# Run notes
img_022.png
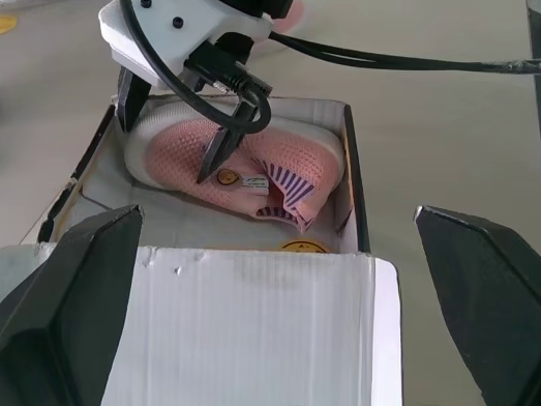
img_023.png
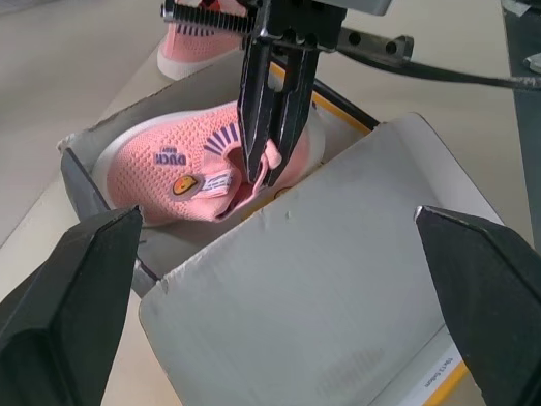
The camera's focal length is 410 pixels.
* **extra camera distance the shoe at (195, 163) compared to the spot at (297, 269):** 0.040 meters.
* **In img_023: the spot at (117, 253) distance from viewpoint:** 0.081 meters.
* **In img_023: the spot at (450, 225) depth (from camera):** 0.090 meters.
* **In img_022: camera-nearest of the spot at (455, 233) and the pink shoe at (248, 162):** The spot at (455, 233).
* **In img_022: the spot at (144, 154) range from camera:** 0.284 meters.
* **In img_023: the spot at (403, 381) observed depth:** 0.206 meters.
